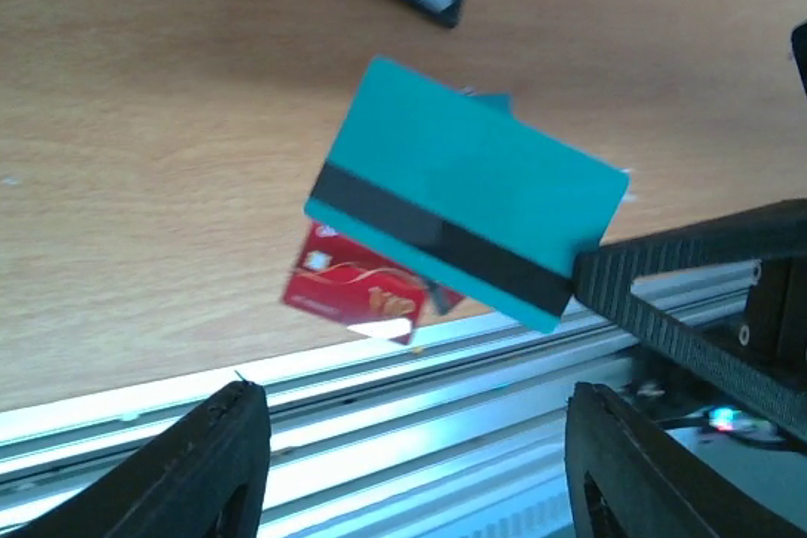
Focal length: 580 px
how far is the teal credit card at (x=436, y=181) away from the gripper tips
Tell me briefly. Answer: 3.3 inches in a straight line.
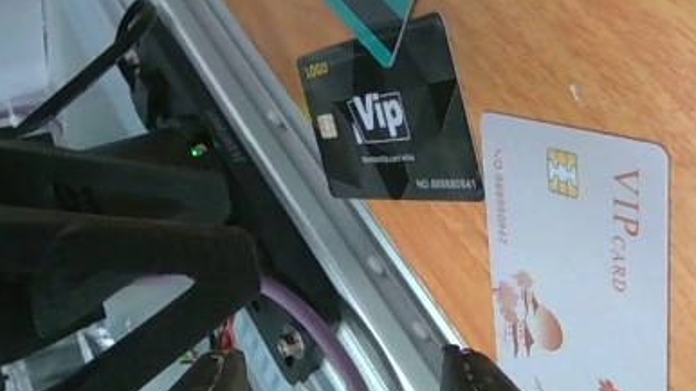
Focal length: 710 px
how far is the grey VIP card at (x=390, y=125) away from the gripper tips
Tell me briefly. Answer: 5.3 inches in a straight line.
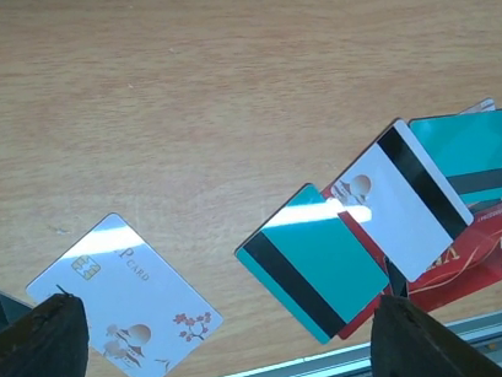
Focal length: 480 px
how far is the white card at (x=149, y=319) away from the gripper tips
Tell me briefly. Answer: 6.1 inches in a straight line.
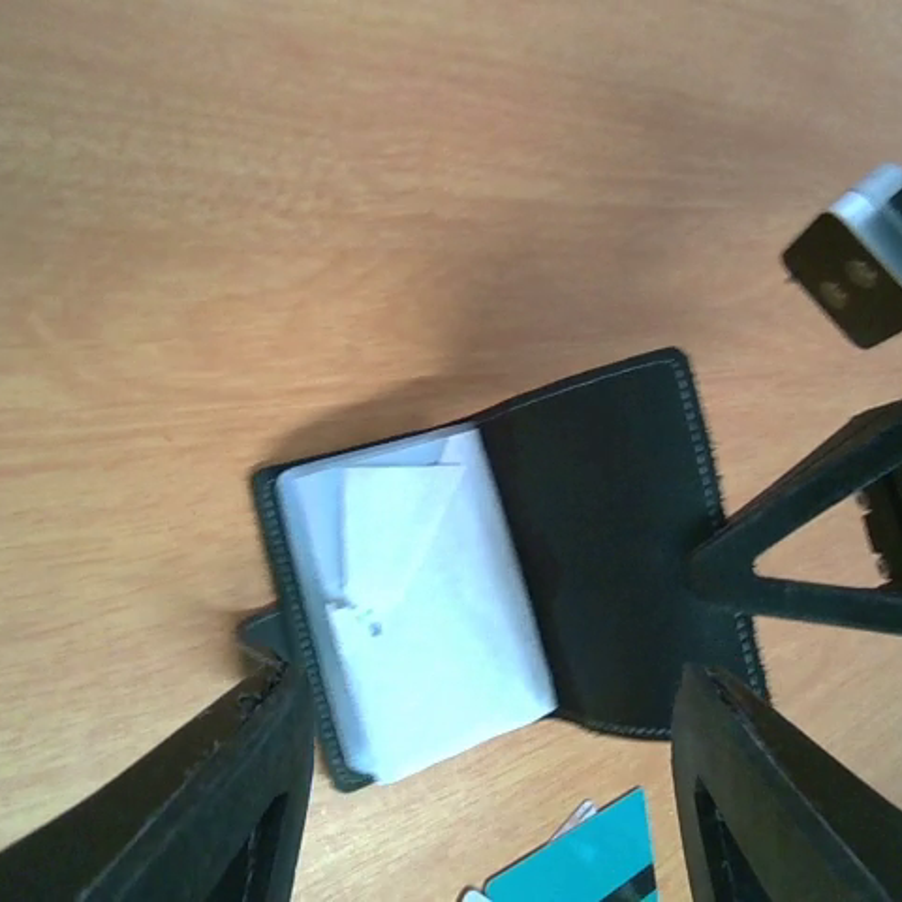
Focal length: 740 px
how far is the teal credit card at (x=600, y=863) away from the gripper tips
Tell me briefly. Answer: 9.8 inches in a straight line.
